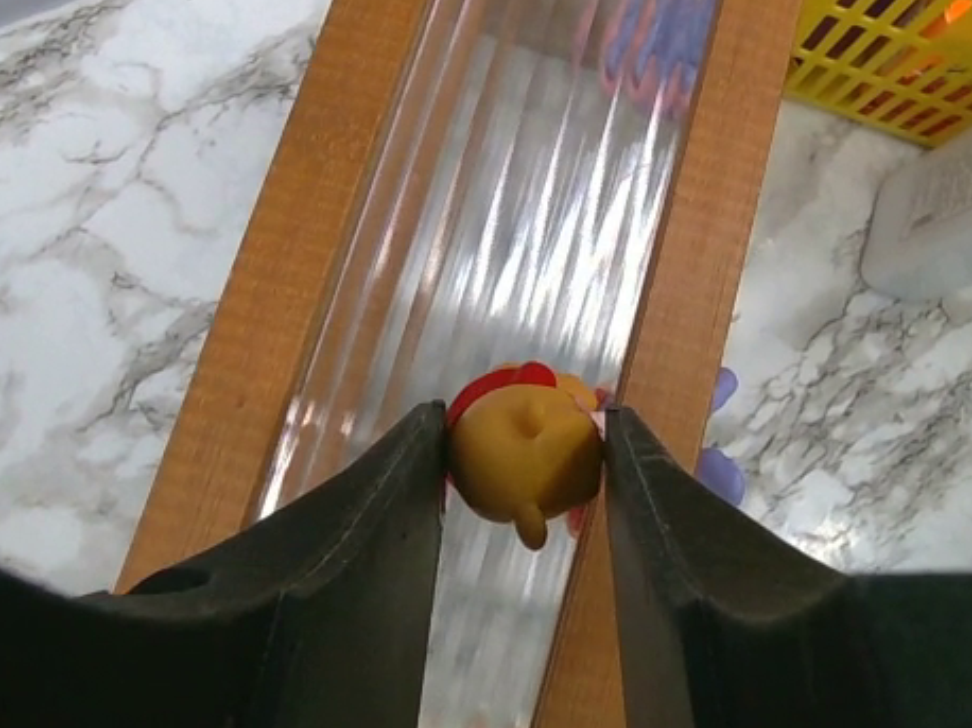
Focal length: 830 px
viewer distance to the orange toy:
14 cm
